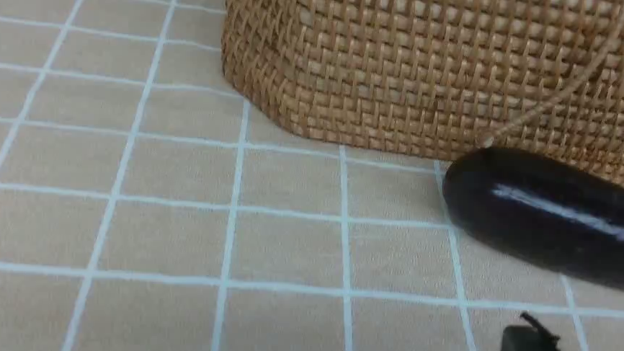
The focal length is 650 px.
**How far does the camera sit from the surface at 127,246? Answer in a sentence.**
I'd say 29.1 centimeters.

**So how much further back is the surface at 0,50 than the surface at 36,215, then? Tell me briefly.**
8.5 centimeters farther.

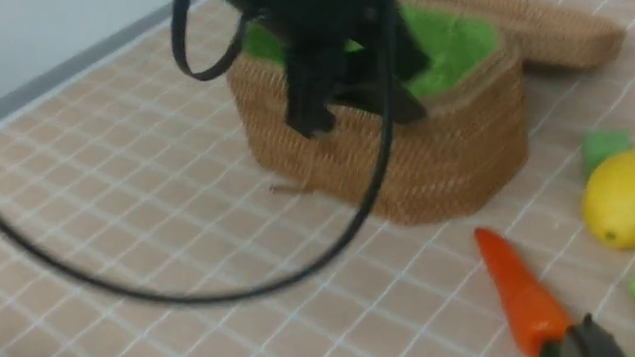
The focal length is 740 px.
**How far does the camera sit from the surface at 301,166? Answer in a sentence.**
I'd say 68.6 centimeters.

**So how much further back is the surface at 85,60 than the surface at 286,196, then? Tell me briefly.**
42.0 centimeters farther.

